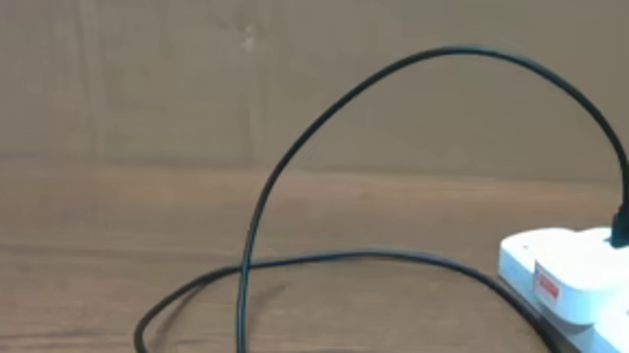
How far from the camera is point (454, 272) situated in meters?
0.474

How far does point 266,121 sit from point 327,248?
0.560 ft

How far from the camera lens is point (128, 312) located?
17.75 inches

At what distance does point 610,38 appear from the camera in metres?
0.556

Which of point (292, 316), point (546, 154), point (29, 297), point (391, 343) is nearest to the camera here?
point (391, 343)

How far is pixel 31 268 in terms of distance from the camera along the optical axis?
50.4 cm

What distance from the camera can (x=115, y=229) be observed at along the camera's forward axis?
1.809 feet

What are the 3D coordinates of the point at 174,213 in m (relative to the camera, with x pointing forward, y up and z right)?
(0.576, -0.030, -0.109)

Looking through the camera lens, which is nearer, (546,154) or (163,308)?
(163,308)

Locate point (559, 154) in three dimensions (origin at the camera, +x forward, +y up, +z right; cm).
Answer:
(60.2, 1.9, 21.4)

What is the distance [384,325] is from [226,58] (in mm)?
300

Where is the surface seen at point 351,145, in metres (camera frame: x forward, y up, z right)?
(0.636, 0.027, 0.035)

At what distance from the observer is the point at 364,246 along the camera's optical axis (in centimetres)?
51.5

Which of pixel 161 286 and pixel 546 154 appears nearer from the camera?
pixel 161 286

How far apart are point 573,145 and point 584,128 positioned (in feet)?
0.059

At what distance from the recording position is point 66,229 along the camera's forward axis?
1.818 feet

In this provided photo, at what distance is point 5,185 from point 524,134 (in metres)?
0.448

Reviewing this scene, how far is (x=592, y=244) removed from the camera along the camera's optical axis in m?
0.387

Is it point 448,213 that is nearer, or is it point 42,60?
point 448,213

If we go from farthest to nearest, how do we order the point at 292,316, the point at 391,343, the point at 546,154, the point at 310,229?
the point at 546,154
the point at 310,229
the point at 292,316
the point at 391,343

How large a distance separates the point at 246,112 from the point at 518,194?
24.8 cm

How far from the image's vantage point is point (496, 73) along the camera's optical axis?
0.586 metres

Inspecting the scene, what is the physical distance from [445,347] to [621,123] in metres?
0.294
